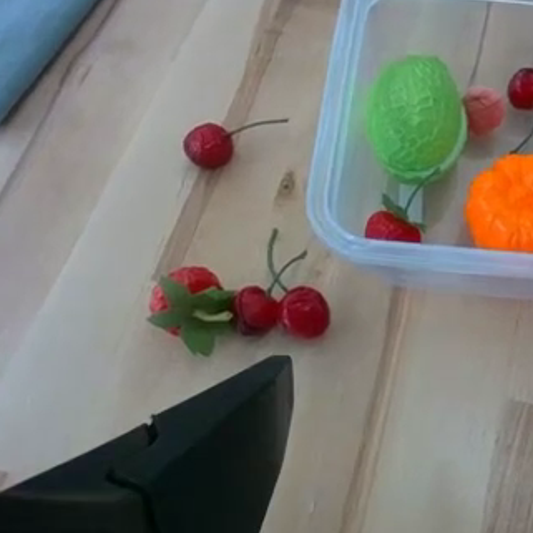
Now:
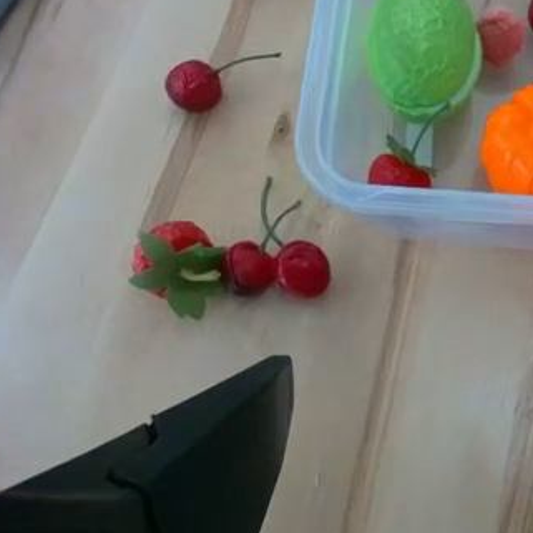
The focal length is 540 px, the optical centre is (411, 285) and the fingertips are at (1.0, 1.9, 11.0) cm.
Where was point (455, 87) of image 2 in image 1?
[443, 155]
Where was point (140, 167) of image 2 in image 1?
[157, 217]
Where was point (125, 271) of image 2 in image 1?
[143, 311]
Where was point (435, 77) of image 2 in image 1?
[426, 146]
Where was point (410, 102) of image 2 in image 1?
[405, 166]
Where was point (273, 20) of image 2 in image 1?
[280, 90]
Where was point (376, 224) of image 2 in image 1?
[371, 273]
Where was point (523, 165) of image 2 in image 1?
[503, 224]
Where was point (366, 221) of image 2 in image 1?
[362, 270]
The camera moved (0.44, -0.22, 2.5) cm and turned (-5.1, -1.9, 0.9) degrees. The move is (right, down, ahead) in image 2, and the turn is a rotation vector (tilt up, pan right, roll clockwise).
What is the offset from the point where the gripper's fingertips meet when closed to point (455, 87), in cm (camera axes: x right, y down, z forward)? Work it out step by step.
Same point in image 1: (443, 155)
Lens distortion: small, but the parallax is too slight for a reliable depth
Estimated depth ≈ 22.2 cm
Right of the camera = (x - centre x) × depth / focal length = (455 - 411) × 22.2 / 540 = 1.8 cm
Down from the camera = (y - centre y) × depth / focal length = (87 - 285) × 22.2 / 540 = -8.1 cm
Offset = (right, down, depth) - fingertips = (1.8, -8.1, 22.2) - (1.0, 1.9, 11.0) = (0.8, -10.0, 11.2) cm
Would closing now pinch that exact spot? no
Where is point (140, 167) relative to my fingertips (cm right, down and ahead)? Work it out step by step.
Same point in image 1: (157, 217)
Lens distortion: small
Without the rotation = (157, 217) rotated by (5.1, 1.9, -0.9) degrees = (174, 173)
Shift in x = 174 - 140 = 34 px
Pixels from centre = 174 - 411 = -237 px
Depth = (focal length × move right - pixels from centre × move ahead) / shift = (540 × 0.44 - (-237) × 2.5) / 34 = (237.6 - (-592.5)) / 34 = 830.1 / 34 = 24.4 cm
Right of the camera = (x - centre x) × depth / focal length = (140 - 411) × 24.4 / 540 = -12.2 cm
Down from the camera = (y - centre y) × depth / focal length = (167 - 285) × 24.4 / 540 = -5.3 cm
Offset = (right, down, depth) - fingertips = (-12.2, -5.3, 24.4) - (1.0, 1.9, 11.0) = (-13.2, -7.2, 13.4) cm
Would closing now pinch that exact spot? no
